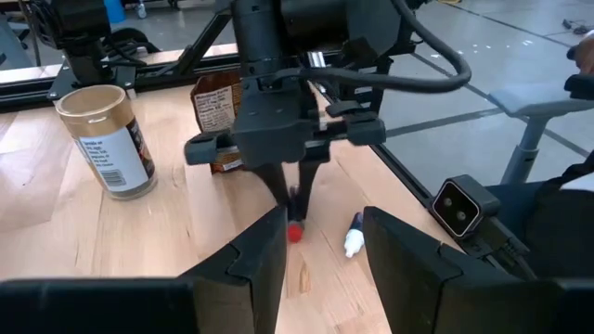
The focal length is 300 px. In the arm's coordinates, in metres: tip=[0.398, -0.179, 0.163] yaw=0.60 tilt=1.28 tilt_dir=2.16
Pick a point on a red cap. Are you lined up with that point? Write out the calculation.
Red cap: pixel (296, 231)
Spot straight below the gripper: below the picture
Error right in the picture ≈ -0.012 m
Error up in the picture ≈ 0.124 m
Picture right, in the arm's axes = (cos(yaw), sin(yaw)) = (cos(0.60), sin(0.60)) = (0.825, 0.565)
Picture up, in the arm's axes = (-sin(yaw), cos(yaw)) = (-0.565, 0.825)
Move = error right * picture right + error up * picture up = -0.012 * (0.825, 0.565) + 0.124 * (-0.565, 0.825) = (-0.080, 0.096) m
Target = tip + move = (0.398, -0.179) + (-0.080, 0.096) = (0.318, -0.083) m
Distance to move = sqrt((-0.080)^2 + 0.096^2) = 0.125 m
Lined up (within 0.02 m)? 0.125 >= 0.02, so no
